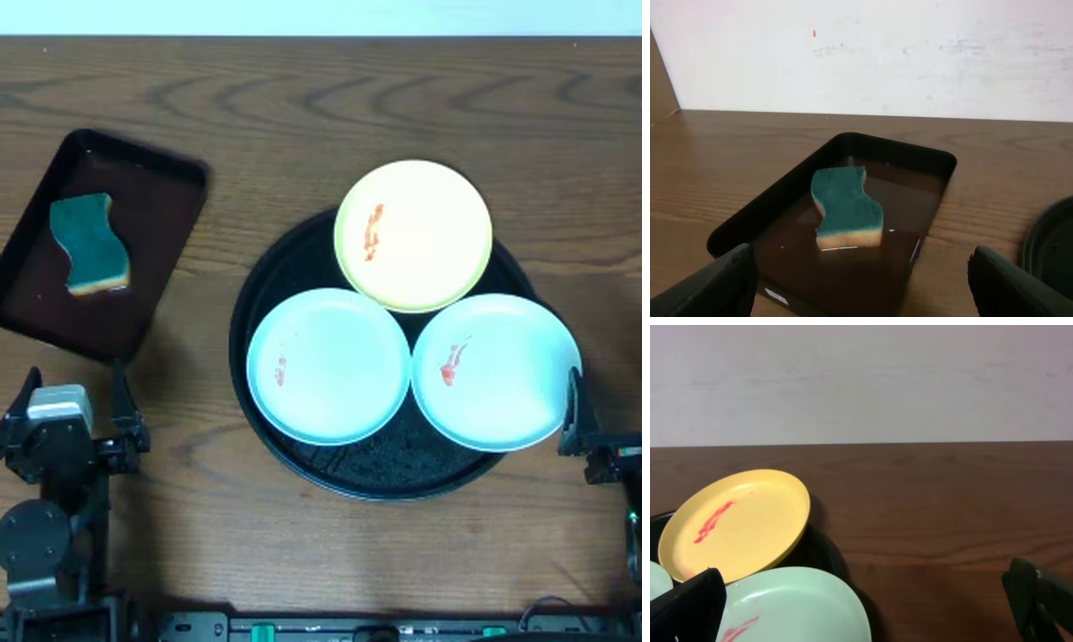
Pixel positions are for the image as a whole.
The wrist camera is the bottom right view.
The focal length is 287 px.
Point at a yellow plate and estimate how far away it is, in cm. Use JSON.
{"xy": [736, 523], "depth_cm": 36.0}
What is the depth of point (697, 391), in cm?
58.3
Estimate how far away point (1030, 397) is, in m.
0.54
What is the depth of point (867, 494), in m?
0.45
